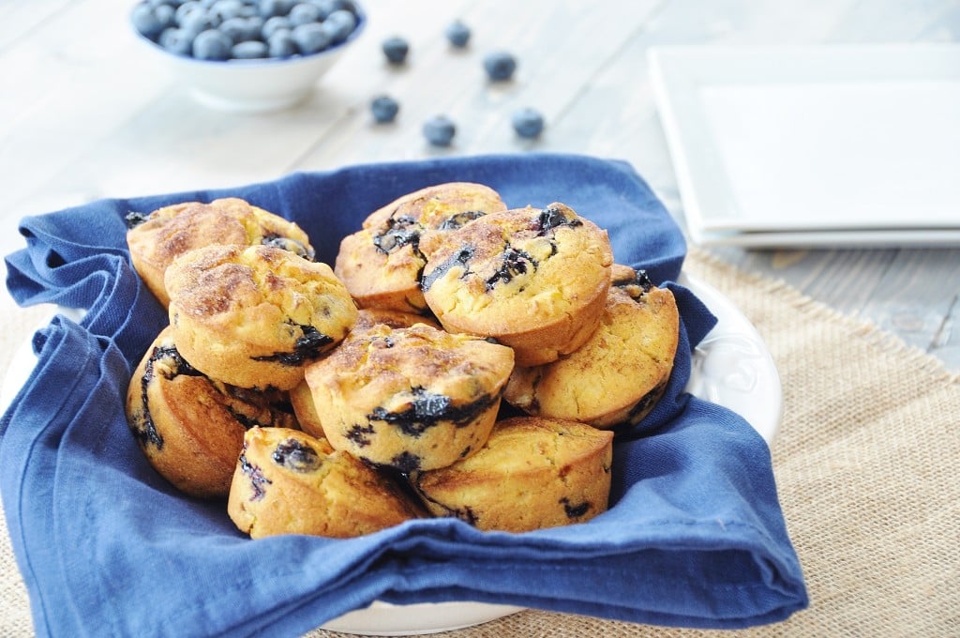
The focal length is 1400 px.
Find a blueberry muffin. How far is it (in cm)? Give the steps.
Location: (410, 395)
Edges: (314, 401), (502, 389)
Size in the image = √((502 − 314)² + (401 − 389)²) = 188 px
True size ≈ 6.3 cm
Depth = focal length × true size ÷ size in the image = 1400 × 6.3 ÷ 188 = 46.9 cm
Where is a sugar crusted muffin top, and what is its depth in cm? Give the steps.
Location: (254, 312)
Edges: (170, 303), (352, 322)
Size in the image = √((352 − 170)² + (322 − 303)²) = 183 px
True size ≈ 6.4 cm
Depth = focal length × true size ÷ size in the image = 1400 × 6.4 ÷ 183 = 49.0 cm
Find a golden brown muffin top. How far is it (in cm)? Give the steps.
Location: (413, 370)
Edges: (307, 372), (512, 368)
Size in the image = √((512 − 307)² + (372 − 368)²) = 205 px
True size ≈ 6.9 cm
Depth = focal length × true size ÷ size in the image = 1400 × 6.9 ÷ 205 = 47.1 cm
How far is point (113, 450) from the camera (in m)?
0.495
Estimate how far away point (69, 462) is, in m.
0.475
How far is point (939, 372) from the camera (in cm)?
65.5
